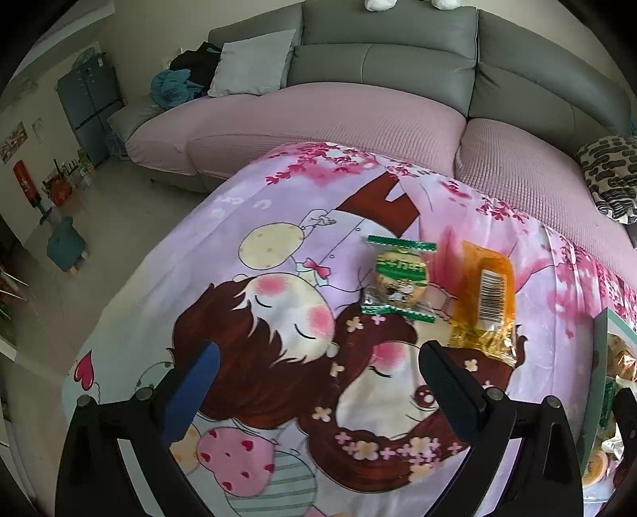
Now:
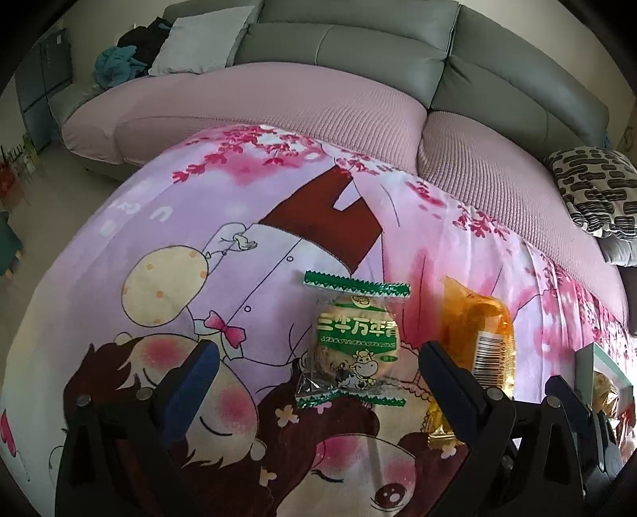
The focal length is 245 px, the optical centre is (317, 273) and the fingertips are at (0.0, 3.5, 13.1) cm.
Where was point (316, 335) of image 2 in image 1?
[375, 267]
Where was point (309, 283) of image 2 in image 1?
[371, 242]
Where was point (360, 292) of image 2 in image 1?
[403, 246]
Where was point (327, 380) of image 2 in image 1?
[381, 295]
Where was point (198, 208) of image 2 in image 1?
[289, 200]
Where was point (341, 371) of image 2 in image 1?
[390, 288]
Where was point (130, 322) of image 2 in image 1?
[246, 267]
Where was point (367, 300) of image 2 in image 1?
[406, 249]
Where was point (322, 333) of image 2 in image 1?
[378, 266]
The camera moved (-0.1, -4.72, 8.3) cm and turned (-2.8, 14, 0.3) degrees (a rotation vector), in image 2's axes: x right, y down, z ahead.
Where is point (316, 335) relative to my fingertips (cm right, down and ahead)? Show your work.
Same point in image 1: (375, 267)
Lens distortion: small
With the camera's turn undone = (375, 267) rotated by (2.8, -14, -0.3) degrees = (314, 255)
Parallax in y = 255 - 335 = -80 px
Pixels from centre = 255 - 273 = -18 px
Depth = (focal length * move down - pixels from centre * move ahead) / parallax = (245 * (-4.72) - (-18) * 8.3) / (-80) = (-1156.4 - (-149.4)) / (-80) = -1007 / (-80) = 12.6 cm
Right of the camera = (x - centre x) * depth / focal length = (316 - 317) * 12.6 / 245 = -0.1 cm
Down from the camera = (y - centre y) * depth / focal length = (335 - 273) * 12.6 / 245 = 3.2 cm
Offset = (right, down, depth) - fingertips = (-0.1, 3.2, 12.6) - (0.0, 3.5, 13.1) = (-0.1, -0.3, -0.5) cm
Would the fingertips close on that exact spot? yes
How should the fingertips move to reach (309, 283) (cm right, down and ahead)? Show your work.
Same point in image 1: (371, 242)
Lens distortion: small
With the camera's turn undone = (371, 242) rotated by (2.8, -14, -0.3) degrees = (310, 230)
Parallax in y = 230 - 283 = -53 px
Pixels from centre = 230 - 273 = -43 px
Depth = (focal length * move down - pixels from centre * move ahead) / parallax = (245 * (-4.72) - (-43) * 8.3) / (-53) = (-1156.4 - (-356.9)) / (-53) = -799.5 / (-53) = 15.1 cm
Right of the camera = (x - centre x) * depth / focal length = (309 - 317) * 15.1 / 245 = -0.5 cm
Down from the camera = (y - centre y) * depth / focal length = (283 - 273) * 15.1 / 245 = 0.6 cm
Offset = (right, down, depth) - fingertips = (-0.5, 0.6, 15.1) - (0.0, 3.5, 13.1) = (-0.5, -2.9, 2.0) cm
Would the fingertips close on that exact spot? no
